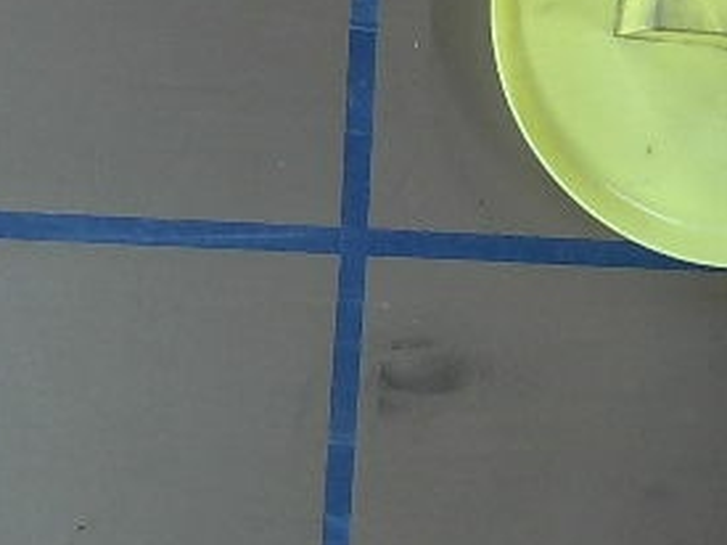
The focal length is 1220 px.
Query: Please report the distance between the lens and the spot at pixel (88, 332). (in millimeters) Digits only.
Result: 448
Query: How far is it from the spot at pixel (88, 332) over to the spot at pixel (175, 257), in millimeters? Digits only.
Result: 41
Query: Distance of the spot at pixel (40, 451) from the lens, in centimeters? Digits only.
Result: 45.4
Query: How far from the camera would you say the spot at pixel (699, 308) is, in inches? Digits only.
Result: 17.8
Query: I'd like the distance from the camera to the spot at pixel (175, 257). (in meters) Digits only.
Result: 0.445
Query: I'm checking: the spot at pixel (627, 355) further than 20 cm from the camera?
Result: yep
